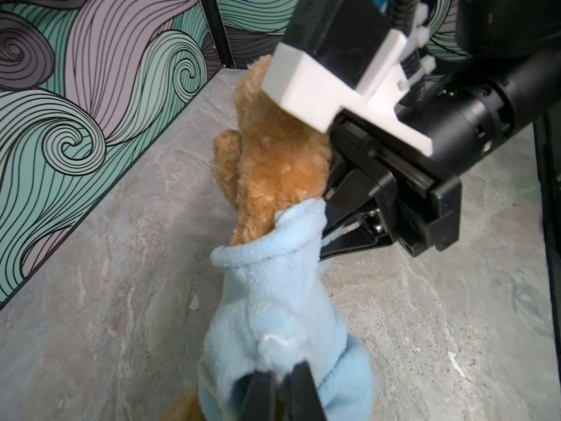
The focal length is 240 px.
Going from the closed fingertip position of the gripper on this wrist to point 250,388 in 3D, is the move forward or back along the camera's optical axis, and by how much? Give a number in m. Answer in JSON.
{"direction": "back", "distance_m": 0.026}

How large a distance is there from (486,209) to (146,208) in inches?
21.89

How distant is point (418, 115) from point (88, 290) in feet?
1.583

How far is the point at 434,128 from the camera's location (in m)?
0.142

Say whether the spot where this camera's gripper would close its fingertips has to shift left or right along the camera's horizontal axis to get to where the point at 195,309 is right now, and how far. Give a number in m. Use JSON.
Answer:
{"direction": "left", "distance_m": 0.116}

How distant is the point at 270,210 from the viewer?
0.139 metres

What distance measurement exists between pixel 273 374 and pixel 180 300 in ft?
1.003

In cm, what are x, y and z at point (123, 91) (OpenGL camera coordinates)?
(-34.6, 24.6, -52.3)

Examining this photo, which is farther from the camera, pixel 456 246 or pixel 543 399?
pixel 456 246

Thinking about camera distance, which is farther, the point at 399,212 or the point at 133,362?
the point at 133,362

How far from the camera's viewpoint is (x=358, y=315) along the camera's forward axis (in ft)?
0.943

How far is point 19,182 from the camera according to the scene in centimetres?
40.2

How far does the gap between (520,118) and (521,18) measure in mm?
51

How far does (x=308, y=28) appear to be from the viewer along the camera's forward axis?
0.293 ft

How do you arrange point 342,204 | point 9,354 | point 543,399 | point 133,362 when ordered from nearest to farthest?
point 342,204, point 543,399, point 133,362, point 9,354

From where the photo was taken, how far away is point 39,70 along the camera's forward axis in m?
0.399

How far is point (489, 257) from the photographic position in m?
0.300

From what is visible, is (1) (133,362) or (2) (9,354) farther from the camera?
(2) (9,354)

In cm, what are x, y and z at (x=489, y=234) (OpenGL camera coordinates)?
(27.7, -3.0, -31.6)

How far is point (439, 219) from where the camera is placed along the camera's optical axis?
128 millimetres

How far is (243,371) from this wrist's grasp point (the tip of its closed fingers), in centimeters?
1.4

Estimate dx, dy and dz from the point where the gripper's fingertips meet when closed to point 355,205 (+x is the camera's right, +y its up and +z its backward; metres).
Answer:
(0.046, 0.056, -0.046)

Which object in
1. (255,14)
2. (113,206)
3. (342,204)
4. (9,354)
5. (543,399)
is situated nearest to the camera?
(342,204)

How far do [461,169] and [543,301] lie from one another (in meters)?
0.249

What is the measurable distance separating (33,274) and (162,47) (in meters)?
0.527

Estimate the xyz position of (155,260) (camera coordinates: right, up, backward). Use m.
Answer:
(-0.203, -0.076, -0.380)

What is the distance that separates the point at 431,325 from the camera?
0.270 meters
